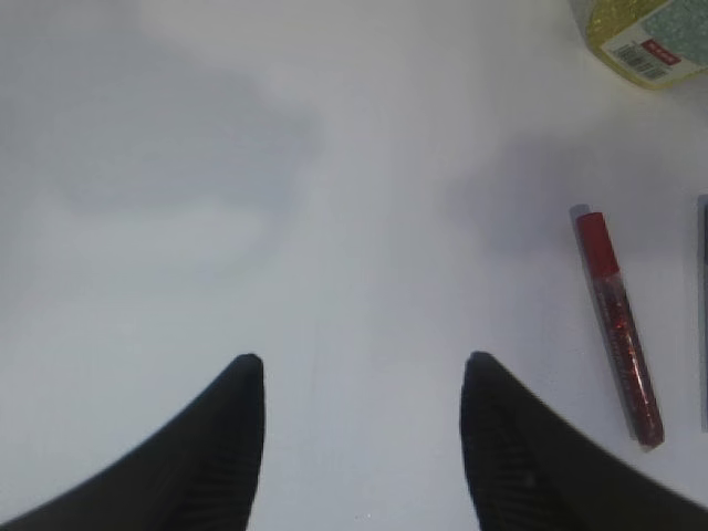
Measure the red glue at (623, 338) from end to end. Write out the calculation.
True size: about 12.7 cm
Endpoints: (587, 213), (654, 447)
Apparent size = sqrt((654 - 587)^2 + (447 - 213)^2) = 243 px
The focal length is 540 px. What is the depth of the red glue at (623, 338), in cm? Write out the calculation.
Depth = focal length * true size / apparent size = 540 * 12.7 / 243 = 28.2 cm
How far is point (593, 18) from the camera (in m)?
0.286
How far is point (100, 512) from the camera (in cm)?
6.4
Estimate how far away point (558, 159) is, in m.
0.291
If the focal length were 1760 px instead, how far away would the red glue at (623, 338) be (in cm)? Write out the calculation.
Depth = focal length * true size / apparent size = 1760 * 12.7 / 243 = 92.0 cm
